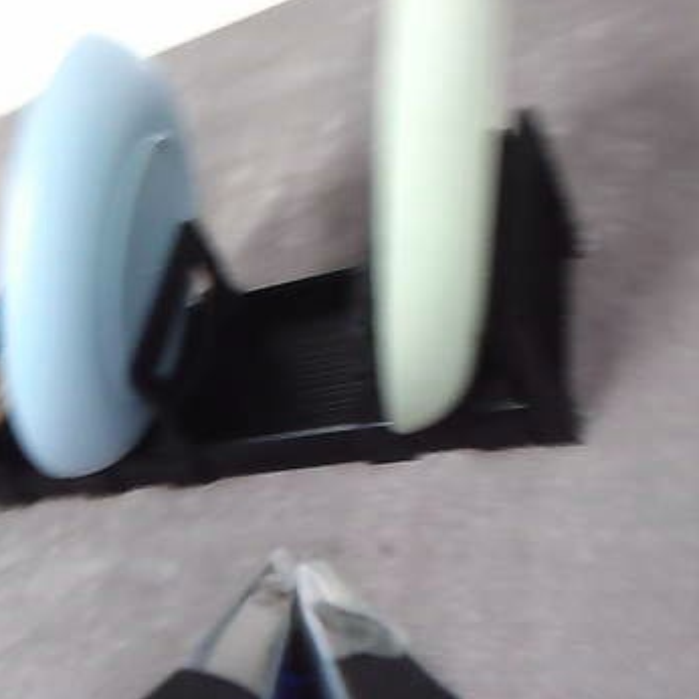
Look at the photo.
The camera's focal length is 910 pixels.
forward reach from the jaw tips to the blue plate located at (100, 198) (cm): 23.1
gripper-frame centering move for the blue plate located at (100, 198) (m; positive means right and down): -0.073, -0.023
